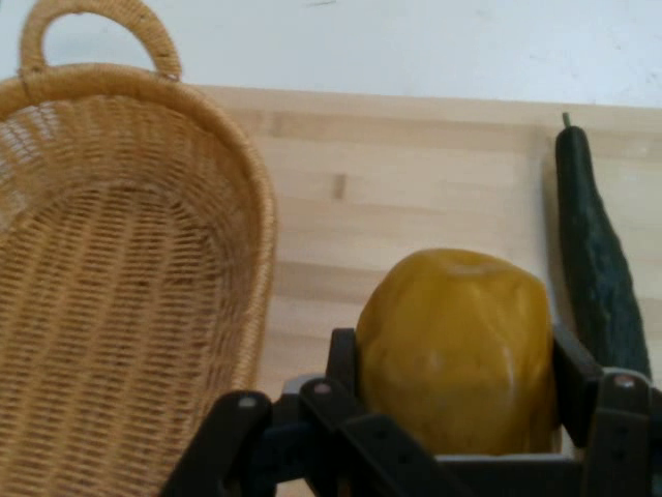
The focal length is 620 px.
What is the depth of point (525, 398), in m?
0.15
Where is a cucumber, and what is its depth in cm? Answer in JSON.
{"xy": [599, 270], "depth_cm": 34.1}
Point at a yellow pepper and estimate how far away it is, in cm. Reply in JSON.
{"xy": [455, 346], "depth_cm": 14.8}
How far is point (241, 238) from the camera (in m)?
0.39
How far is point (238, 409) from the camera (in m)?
0.13
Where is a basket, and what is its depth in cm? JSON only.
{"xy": [113, 300], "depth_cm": 39.9}
